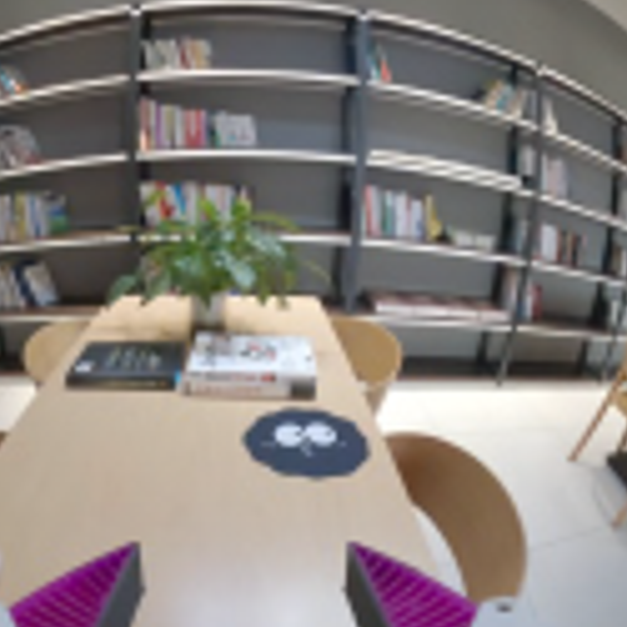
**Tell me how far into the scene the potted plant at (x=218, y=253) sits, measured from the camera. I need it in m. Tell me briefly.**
The camera sees the potted plant at (x=218, y=253) at a depth of 0.91 m.

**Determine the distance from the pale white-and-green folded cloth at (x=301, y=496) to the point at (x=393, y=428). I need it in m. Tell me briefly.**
There isn't a pale white-and-green folded cloth in this view.

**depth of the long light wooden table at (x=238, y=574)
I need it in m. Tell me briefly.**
The long light wooden table at (x=238, y=574) lies at roughly 0.47 m from the camera.

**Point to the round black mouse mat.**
(x=303, y=443)

